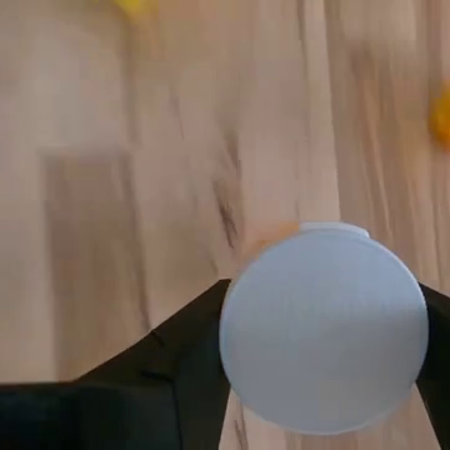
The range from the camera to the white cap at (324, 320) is 8.3 centimetres.
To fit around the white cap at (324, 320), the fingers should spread 4.4 centimetres.
